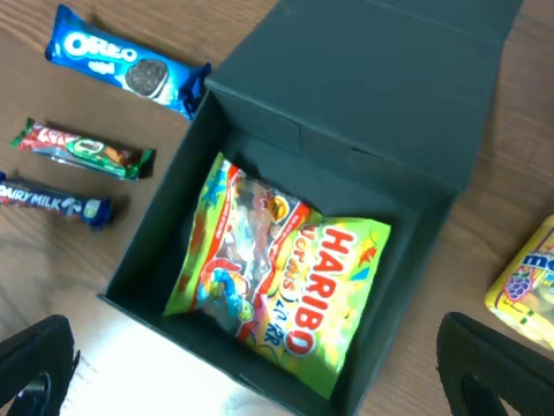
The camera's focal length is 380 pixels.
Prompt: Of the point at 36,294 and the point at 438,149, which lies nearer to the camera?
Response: The point at 438,149

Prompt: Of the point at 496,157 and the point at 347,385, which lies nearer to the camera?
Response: The point at 347,385

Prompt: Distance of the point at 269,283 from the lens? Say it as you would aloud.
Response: Three hundred thirteen millimetres

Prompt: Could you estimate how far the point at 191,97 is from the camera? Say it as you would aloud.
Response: Three hundred thirty-seven millimetres

